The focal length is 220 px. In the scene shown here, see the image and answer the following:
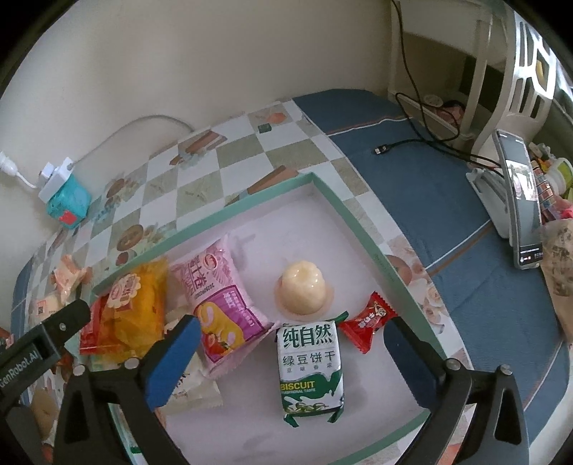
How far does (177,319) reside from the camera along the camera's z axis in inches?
6.37

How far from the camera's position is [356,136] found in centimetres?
27.5

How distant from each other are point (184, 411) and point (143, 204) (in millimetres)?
280

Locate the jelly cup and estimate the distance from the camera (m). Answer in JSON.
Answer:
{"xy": [304, 289], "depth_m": 0.145}

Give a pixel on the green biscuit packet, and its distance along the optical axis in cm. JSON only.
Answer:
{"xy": [309, 368], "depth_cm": 12.7}

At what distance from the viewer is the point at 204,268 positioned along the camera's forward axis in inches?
6.36

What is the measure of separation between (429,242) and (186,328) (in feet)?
0.70

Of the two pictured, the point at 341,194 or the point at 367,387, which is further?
the point at 341,194

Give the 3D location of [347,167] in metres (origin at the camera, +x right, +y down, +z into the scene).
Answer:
(0.067, -0.101, 0.243)

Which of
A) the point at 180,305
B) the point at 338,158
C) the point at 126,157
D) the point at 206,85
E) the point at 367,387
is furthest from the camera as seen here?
the point at 126,157

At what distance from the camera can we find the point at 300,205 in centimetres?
22.0

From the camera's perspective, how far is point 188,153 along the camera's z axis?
0.31 meters

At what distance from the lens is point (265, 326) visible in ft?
0.46

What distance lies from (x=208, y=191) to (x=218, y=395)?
226 mm

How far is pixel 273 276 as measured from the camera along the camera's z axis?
0.620ft

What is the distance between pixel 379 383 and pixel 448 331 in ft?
0.25

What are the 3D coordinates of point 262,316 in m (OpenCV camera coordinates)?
(-0.019, 0.043, 0.145)

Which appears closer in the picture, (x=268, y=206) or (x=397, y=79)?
(x=268, y=206)

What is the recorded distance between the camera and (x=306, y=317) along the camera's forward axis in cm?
16.7
